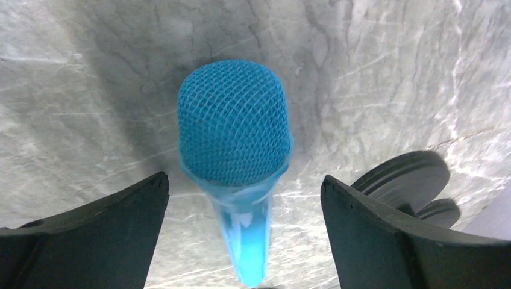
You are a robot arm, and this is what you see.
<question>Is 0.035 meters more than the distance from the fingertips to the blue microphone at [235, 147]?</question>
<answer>No.</answer>
